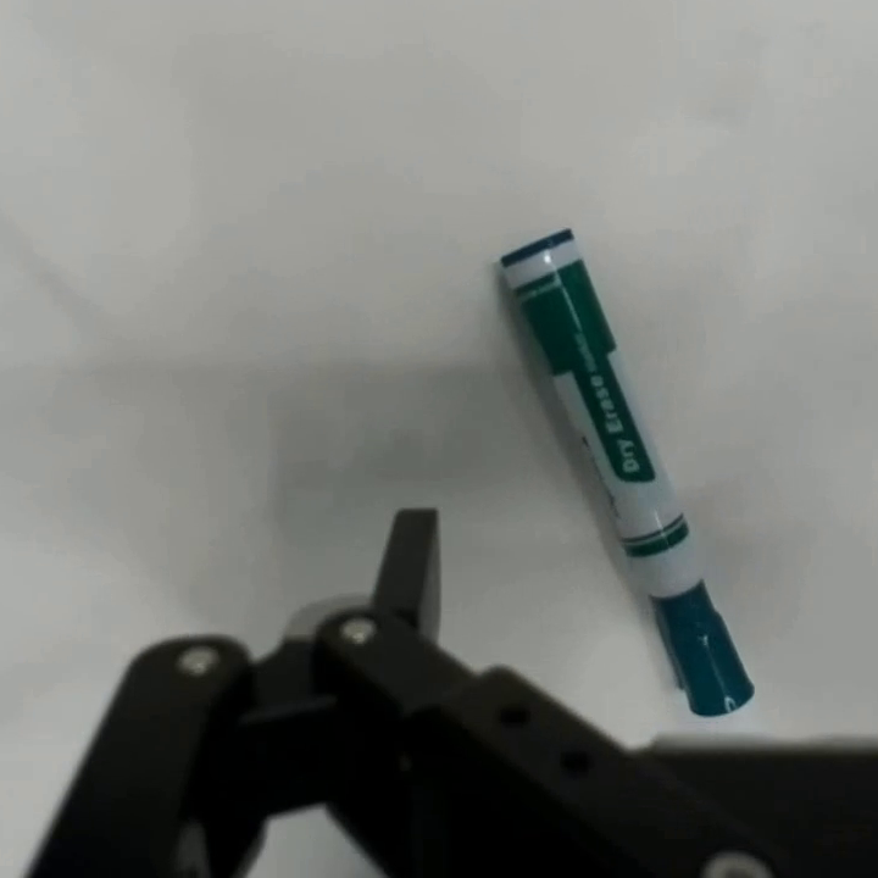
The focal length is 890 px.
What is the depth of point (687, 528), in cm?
23.0
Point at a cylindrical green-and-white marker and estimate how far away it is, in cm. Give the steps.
Position in the image: (605, 450)
Edge pixels: (533, 243), (721, 713)
Size in the image = √((721 − 533)² + (713 − 243)²) = 506 px
Real size ≈ 13.0 cm
Depth = focal length × real size ÷ size in the image = 890 × 13.0 ÷ 506 = 22.9 cm
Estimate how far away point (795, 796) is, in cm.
8.9
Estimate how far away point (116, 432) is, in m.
0.237
